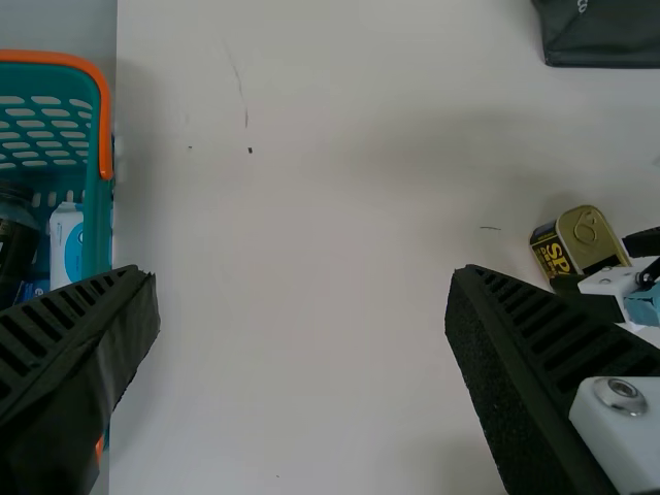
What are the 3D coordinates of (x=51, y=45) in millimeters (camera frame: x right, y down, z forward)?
(-337, -235, 480)

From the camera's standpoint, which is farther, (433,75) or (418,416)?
(433,75)

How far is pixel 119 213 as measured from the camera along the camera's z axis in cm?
37.1

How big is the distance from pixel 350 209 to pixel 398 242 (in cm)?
5.8

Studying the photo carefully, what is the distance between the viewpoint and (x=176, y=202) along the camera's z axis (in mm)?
381

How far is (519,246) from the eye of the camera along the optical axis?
0.42m

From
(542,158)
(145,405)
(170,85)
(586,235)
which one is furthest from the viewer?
(542,158)

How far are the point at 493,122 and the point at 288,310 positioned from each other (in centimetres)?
30.8

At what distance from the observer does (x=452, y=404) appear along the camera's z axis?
368 millimetres

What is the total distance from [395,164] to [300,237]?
12.8cm

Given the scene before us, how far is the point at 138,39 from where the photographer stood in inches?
16.45

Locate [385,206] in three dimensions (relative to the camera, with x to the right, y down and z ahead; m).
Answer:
(0.056, -0.035, 0.408)

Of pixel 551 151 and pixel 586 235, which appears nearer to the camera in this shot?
pixel 586 235

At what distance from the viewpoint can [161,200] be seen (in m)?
0.38

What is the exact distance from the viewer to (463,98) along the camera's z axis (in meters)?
0.45

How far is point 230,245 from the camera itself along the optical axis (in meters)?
0.38

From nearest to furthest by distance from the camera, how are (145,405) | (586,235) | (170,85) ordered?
(145,405) → (586,235) → (170,85)

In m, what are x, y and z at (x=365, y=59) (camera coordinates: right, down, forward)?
(0.040, -0.203, 0.449)

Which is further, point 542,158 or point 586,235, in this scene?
point 542,158

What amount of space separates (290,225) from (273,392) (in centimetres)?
15.3

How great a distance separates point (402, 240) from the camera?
0.40m

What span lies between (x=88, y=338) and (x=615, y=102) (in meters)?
0.59

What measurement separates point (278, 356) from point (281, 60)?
308mm
